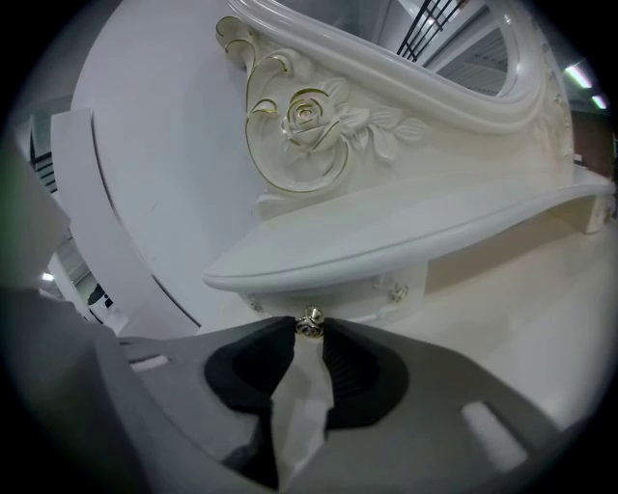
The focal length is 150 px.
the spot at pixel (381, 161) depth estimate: 14.3 centimetres.
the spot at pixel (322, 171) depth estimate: 16.2 centimetres.
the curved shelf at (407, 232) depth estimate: 6.2 centimetres.
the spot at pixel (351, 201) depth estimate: 14.9 centimetres.
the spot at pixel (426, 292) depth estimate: 11.9 centimetres.
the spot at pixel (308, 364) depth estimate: 11.5 centimetres.
